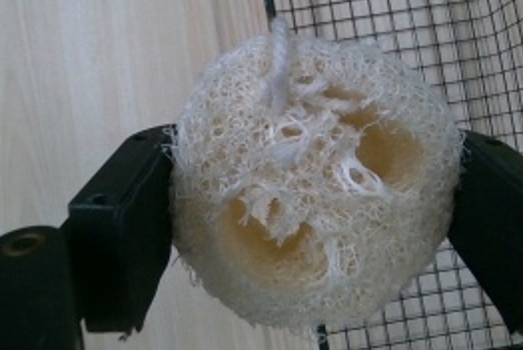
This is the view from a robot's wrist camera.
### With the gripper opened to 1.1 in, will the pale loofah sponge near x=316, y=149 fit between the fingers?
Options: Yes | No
No

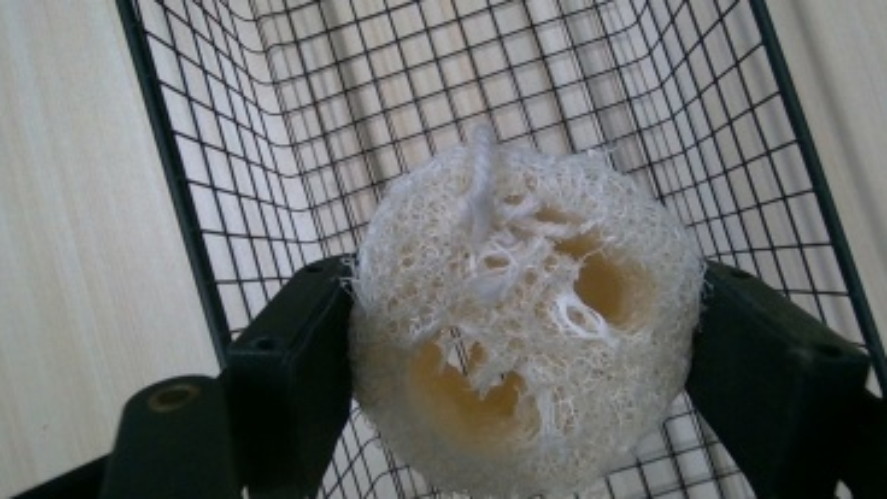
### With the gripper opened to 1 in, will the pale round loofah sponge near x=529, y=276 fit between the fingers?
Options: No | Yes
No

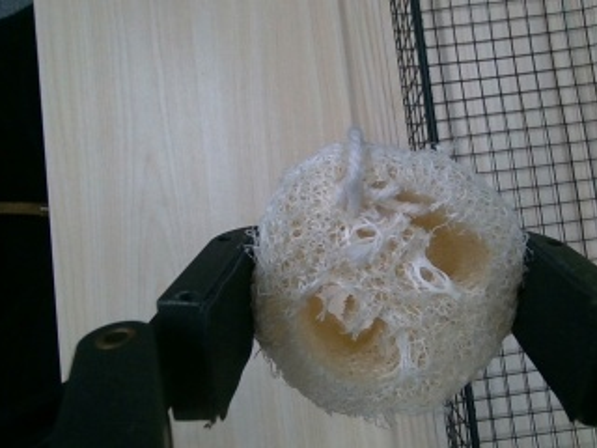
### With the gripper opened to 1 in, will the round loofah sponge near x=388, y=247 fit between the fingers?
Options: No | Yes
No

